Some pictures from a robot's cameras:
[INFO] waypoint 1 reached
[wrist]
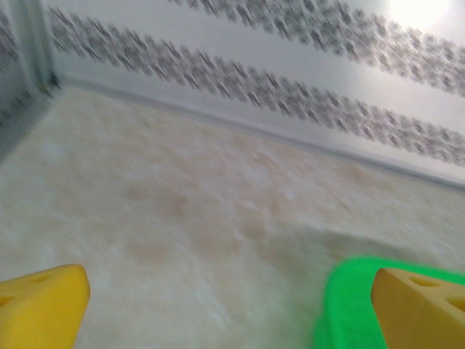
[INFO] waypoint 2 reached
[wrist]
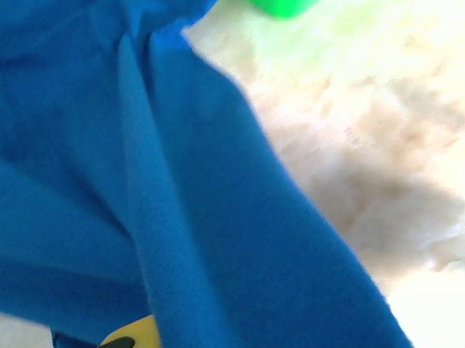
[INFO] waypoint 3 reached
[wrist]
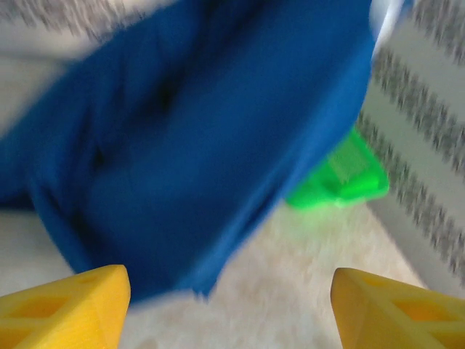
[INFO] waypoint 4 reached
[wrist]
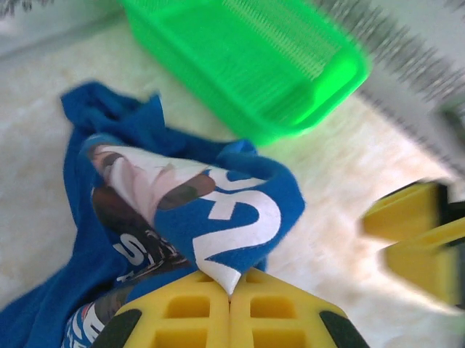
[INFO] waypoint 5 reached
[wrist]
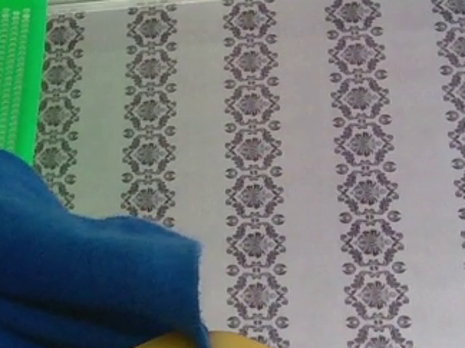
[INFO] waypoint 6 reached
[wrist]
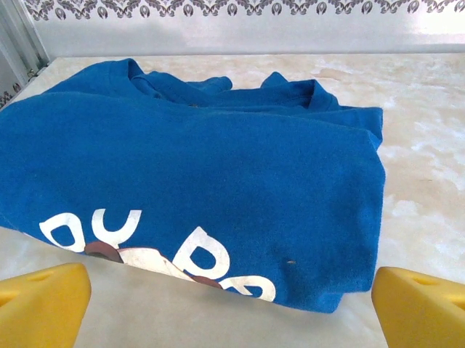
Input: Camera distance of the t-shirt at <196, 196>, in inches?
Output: Approximately 6 inches.
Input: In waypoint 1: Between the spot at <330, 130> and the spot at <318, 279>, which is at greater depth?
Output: The spot at <330, 130>.
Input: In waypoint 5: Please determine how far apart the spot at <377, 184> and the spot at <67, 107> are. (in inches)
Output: Approximately 16 inches.
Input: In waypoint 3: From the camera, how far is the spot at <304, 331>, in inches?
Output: Approximately 15 inches.
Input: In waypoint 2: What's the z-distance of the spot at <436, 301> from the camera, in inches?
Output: Approximately 14 inches.
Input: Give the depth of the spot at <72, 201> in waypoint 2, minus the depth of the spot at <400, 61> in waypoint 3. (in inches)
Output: -13 inches.
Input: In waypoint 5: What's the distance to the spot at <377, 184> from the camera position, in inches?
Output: Approximately 27 inches.
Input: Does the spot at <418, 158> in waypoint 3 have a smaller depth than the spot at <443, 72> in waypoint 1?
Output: No.
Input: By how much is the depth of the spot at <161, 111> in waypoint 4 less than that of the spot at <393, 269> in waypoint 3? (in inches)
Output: 8 inches.
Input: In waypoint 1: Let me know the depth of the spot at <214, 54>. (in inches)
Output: Approximately 19 inches.
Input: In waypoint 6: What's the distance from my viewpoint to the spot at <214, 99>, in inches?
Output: Approximately 9 inches.
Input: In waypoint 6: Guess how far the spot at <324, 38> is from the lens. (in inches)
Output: Approximately 16 inches.
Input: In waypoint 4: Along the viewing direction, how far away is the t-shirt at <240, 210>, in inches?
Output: Approximately 3 inches.
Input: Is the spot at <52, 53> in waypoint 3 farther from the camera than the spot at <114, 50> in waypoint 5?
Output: No.
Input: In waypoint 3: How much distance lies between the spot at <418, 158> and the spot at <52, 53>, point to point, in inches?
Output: Approximately 30 inches.
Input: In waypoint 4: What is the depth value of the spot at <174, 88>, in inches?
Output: Approximately 18 inches.
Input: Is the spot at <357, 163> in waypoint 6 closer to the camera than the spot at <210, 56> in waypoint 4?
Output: Yes.
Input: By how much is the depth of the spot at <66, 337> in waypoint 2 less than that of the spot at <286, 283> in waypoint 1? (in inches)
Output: 3 inches.
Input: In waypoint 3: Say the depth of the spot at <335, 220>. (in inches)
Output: Approximately 23 inches.
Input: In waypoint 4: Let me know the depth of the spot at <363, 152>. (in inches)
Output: Approximately 19 inches.
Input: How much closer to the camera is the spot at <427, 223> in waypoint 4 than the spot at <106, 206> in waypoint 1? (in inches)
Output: 6 inches.
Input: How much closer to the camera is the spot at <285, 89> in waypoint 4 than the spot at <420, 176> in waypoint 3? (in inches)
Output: 6 inches.
